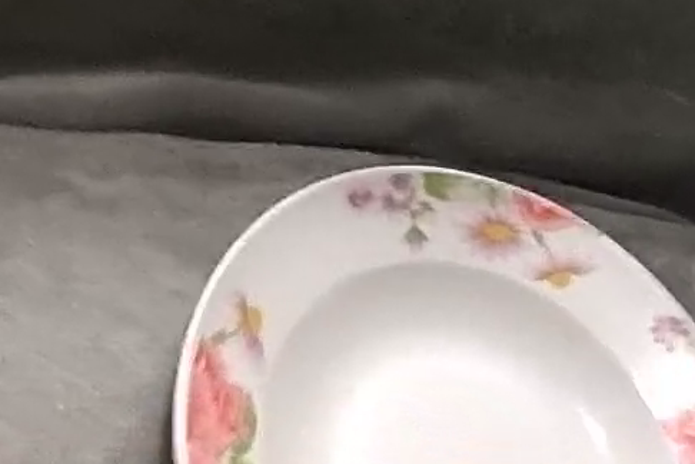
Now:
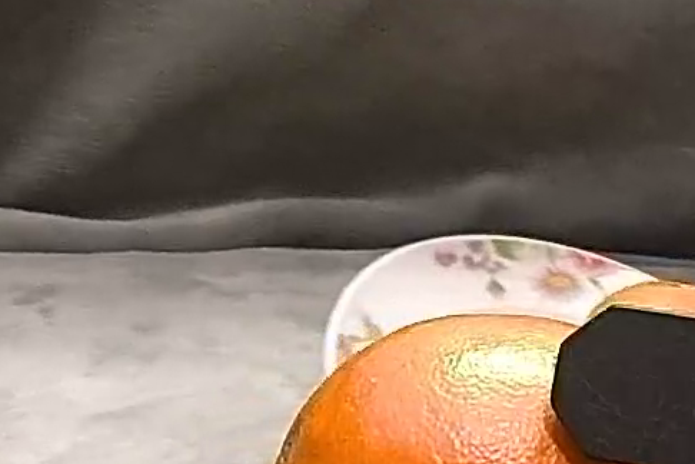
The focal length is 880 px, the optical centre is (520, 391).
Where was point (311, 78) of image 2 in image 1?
out of view
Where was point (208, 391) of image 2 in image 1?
[53, 350]
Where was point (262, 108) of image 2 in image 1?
out of view
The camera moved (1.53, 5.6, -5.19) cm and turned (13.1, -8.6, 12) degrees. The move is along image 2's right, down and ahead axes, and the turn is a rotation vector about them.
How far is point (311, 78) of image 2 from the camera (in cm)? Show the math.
Match in image 1: out of view, so can't triangulate
Depth ≈ 28.9 cm
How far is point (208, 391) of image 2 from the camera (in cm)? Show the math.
Match in image 1: (53, 350)
Lens distortion: too large to triangulate
Depth ≈ 25.4 cm
